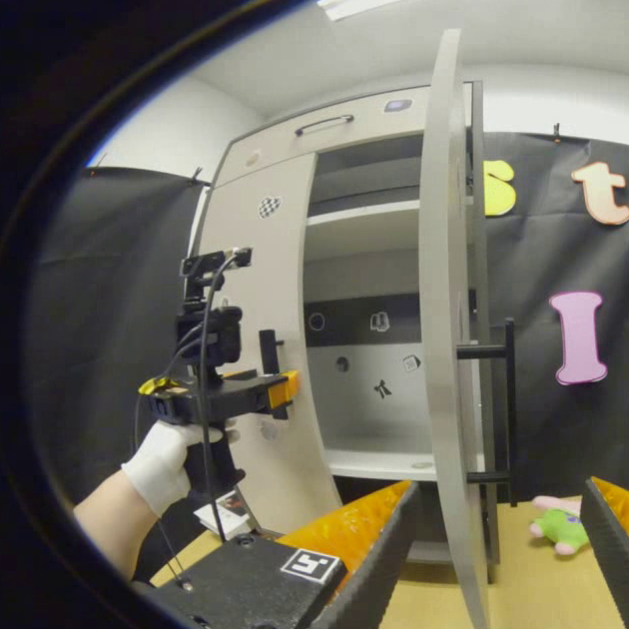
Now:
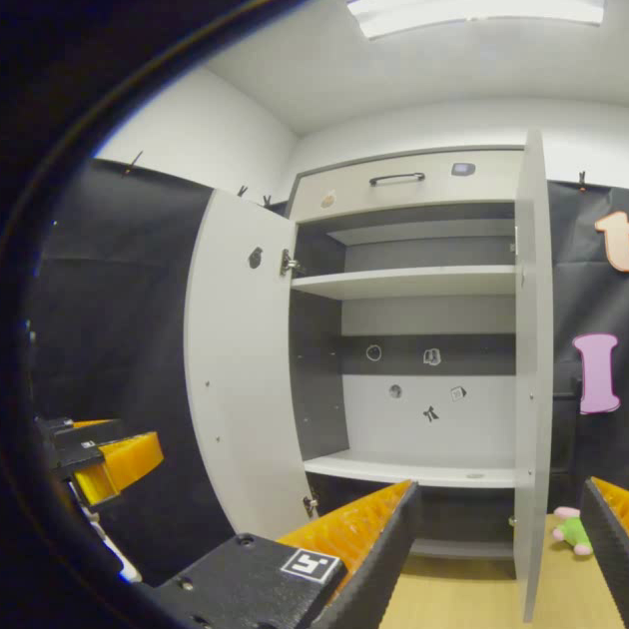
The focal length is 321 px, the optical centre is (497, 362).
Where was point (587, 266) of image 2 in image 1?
[564, 217]
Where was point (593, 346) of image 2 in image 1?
[574, 306]
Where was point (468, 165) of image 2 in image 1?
[404, 101]
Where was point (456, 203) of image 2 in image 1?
[387, 138]
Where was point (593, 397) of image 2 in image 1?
[575, 365]
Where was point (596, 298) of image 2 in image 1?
[576, 252]
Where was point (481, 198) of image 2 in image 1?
[413, 129]
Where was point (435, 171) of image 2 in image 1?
[367, 111]
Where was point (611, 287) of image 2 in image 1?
[593, 240]
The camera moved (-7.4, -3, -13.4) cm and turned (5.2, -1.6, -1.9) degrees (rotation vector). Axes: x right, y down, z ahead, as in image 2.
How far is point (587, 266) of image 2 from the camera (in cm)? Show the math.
Match in image 1: (564, 217)
Lens distortion: too large to triangulate
Estimated depth ≈ 108.1 cm
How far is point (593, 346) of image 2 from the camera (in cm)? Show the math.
Match in image 1: (574, 306)
Lens distortion: too large to triangulate
Estimated depth ≈ 106.6 cm
